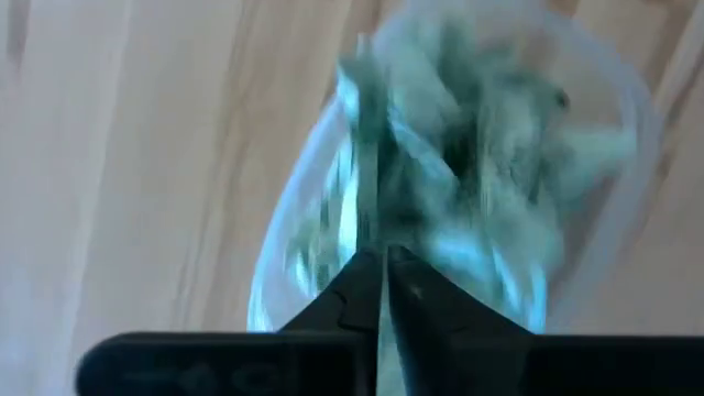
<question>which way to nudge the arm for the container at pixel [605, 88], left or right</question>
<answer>Right</answer>
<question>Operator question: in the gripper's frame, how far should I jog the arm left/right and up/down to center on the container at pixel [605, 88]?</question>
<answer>9.5 centimetres right, 4.9 centimetres up</answer>
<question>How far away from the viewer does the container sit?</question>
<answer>14.8 centimetres</answer>
